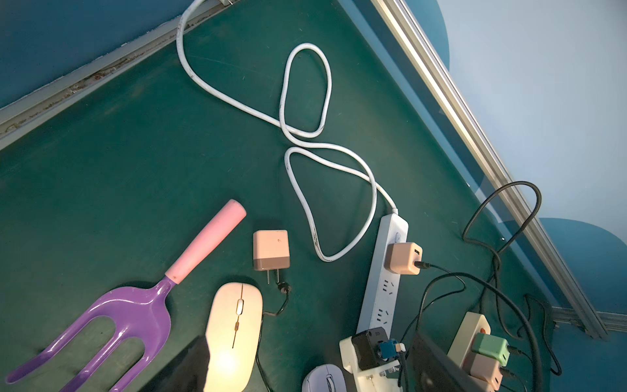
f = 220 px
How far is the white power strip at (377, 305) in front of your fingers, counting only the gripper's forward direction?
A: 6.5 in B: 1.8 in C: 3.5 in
A: 6.5 in
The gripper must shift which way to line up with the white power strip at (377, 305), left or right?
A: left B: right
B: right
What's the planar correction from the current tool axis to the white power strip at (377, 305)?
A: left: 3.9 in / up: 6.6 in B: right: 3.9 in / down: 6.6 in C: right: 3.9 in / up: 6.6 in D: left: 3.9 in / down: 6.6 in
B: right: 3.9 in / down: 6.6 in
